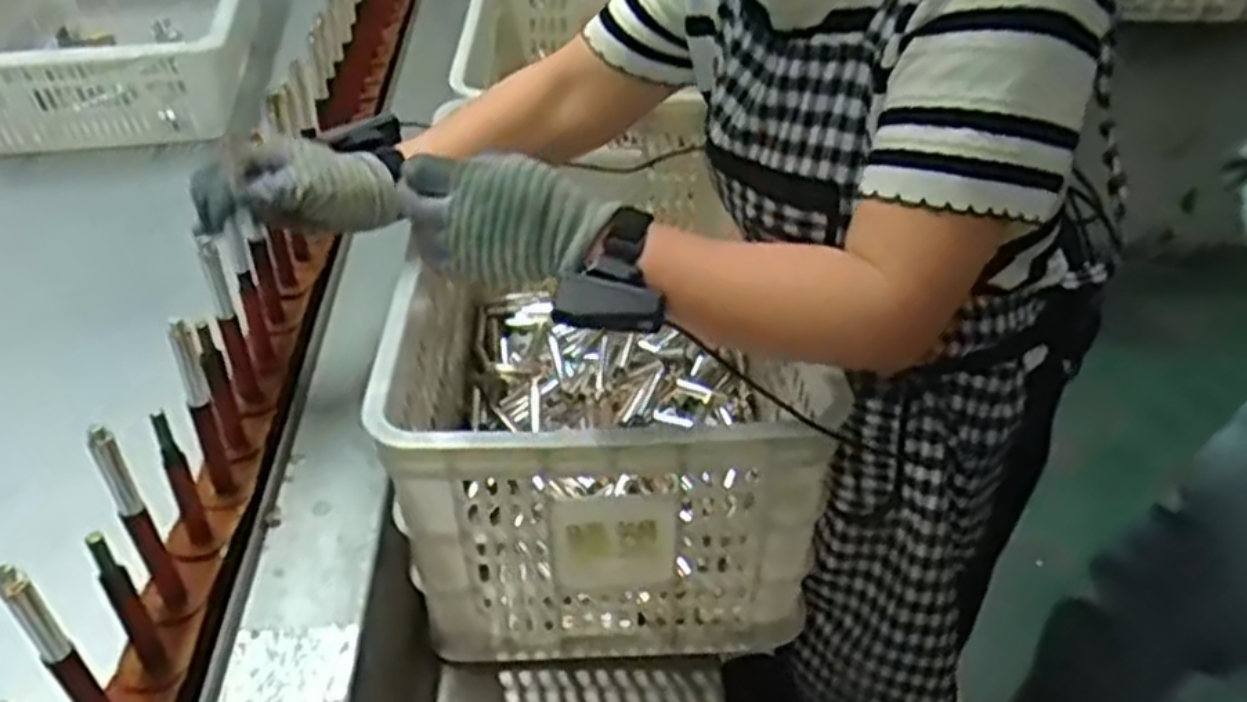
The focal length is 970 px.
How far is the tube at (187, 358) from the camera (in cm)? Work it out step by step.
Opposite edges: (175, 319), (200, 407)
Physical size ≈ 6.4 cm
Size in the image = √((200 - 175)² + (407 - 319)²) = 91 px
Depth = focal length × physical size / size in the image = 970 × 6.4 / 91 = 68.2 cm
